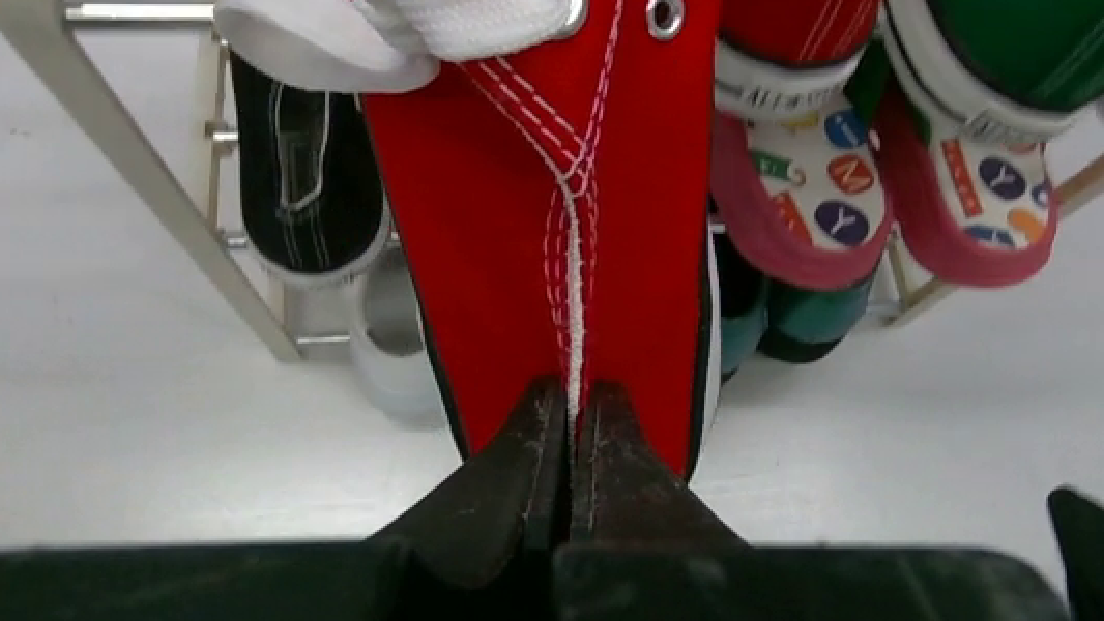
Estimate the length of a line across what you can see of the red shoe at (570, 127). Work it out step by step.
Physical size ≈ 5.6 cm
Edges: (366, 117), (708, 134)
Size in the image = √((708 - 366)² + (134 - 117)²) = 342 px
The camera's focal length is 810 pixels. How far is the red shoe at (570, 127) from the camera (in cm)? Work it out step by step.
Distance = focal length · physical size / size in the image = 810 · 5.6 / 342 = 13.3 cm
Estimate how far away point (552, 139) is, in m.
0.117
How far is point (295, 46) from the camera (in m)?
0.114
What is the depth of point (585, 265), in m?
0.130
